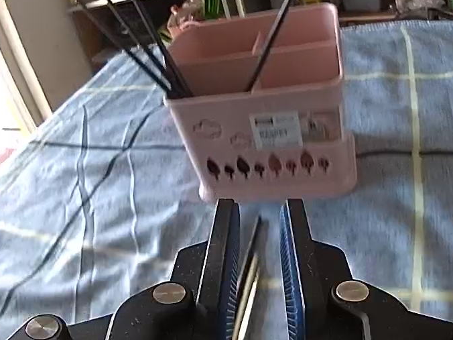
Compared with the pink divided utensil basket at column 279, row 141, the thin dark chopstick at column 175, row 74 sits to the left in the photo.
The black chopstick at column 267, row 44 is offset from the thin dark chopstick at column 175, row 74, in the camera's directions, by 78 mm to the right, 18 mm up and 47 mm back.
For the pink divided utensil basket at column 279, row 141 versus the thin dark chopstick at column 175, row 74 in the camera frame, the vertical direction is down.
